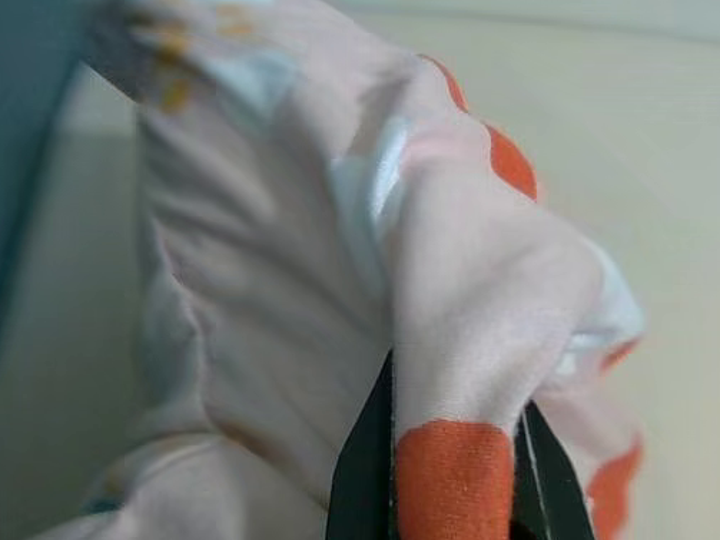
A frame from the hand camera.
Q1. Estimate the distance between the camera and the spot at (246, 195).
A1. 16.0 cm

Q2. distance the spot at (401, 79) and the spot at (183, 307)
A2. 8.4 cm

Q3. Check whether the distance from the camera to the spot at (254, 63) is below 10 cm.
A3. no

